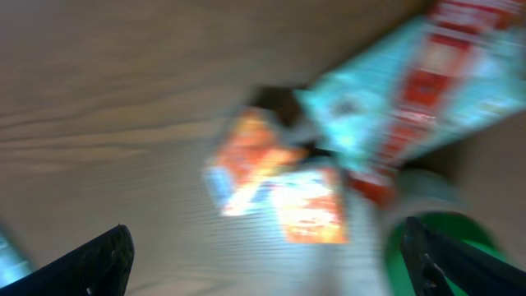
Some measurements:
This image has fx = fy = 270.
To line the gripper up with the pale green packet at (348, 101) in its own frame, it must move 24 mm up.
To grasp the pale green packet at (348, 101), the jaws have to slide right.
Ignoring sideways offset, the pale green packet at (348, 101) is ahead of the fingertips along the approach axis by 106 mm.
